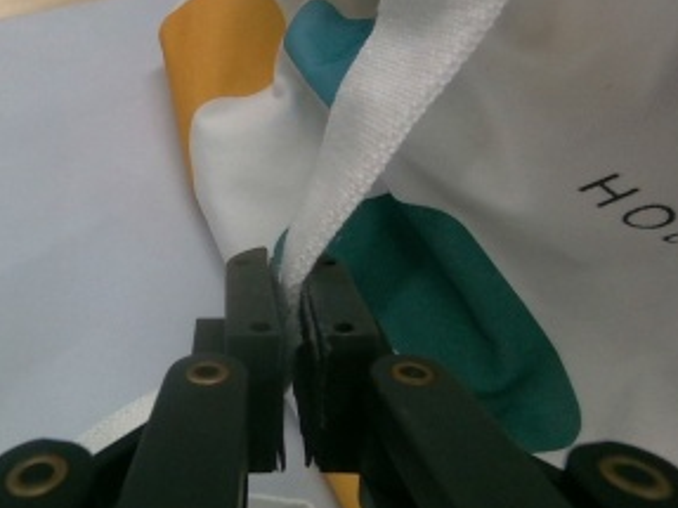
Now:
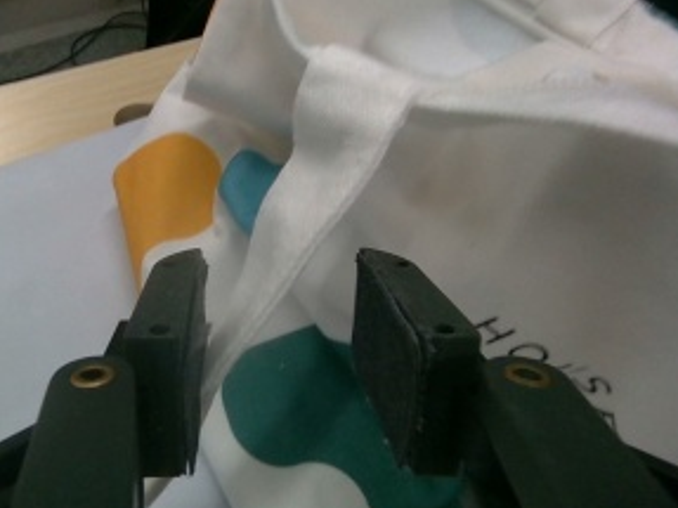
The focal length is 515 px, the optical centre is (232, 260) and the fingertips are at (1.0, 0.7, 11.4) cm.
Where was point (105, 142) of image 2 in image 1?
[147, 2]
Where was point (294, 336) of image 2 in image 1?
[361, 208]
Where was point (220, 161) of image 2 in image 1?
[287, 12]
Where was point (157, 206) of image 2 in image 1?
[210, 62]
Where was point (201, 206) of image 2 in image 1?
[261, 62]
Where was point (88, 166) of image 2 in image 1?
[130, 23]
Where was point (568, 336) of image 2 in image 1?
out of view
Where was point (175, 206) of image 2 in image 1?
[231, 62]
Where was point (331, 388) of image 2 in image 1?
[392, 265]
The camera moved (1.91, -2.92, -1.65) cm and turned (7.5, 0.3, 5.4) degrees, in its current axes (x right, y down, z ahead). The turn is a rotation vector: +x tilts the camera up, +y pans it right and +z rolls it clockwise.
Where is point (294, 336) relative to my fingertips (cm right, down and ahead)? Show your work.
Match in image 1: (361, 208)
Lens distortion: small
Corrected for the turn = (361, 208) rotated by (-7.5, -0.3, -5.4) degrees = (355, 264)
Shift in y = 264 - 336 = -72 px
Pixels from centre = 264 - 260 = 4 px
Depth = (focal length · move down - pixels from centre · move ahead) / shift = (515 · (-2.92) - 4 · (-1.65)) / (-72) = (-1503.8 - (-6.6)) / (-72) = -1497.2 / (-72) = 20.8 cm
Right of the camera = (x - centre x) · depth / focal length = (294 - 232) · 20.8 / 515 = 2.5 cm
Down from the camera = (y - centre y) · depth / focal length = (336 - 260) · 20.8 / 515 = 3.1 cm
Offset = (right, down, depth) - fingertips = (2.5, 3.1, 20.8) - (1.0, 0.7, 11.4) = (1.5, 2.4, 9.4) cm
Between the fingers? no
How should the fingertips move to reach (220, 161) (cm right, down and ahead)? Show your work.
Match in image 1: (287, 12)
Lens distortion: small
Corrected for the turn = (287, 12) rotated by (-7.5, -0.3, -5.4) degrees = (262, 87)
Shift in y = 87 - 161 = -74 px
Pixels from centre = 87 - 260 = -173 px
Depth = (focal length · move down - pixels from centre · move ahead) / shift = (515 · (-2.92) - (-173) · (-1.65)) / (-74) = (-1503.8 - 285.45) / (-74) = -1789.25 / (-74) = 24.2 cm
Right of the camera = (x - centre x) · depth / focal length = (220 - 232) · 24.2 / 515 = -0.6 cm
Down from the camera = (y - centre y) · depth / focal length = (161 - 260) · 24.2 / 515 = -4.7 cm
Offset = (right, down, depth) - fingertips = (-0.6, -4.7, 24.2) - (1.0, 0.7, 11.4) = (-1.6, -5.4, 12.8) cm
Between the fingers? no
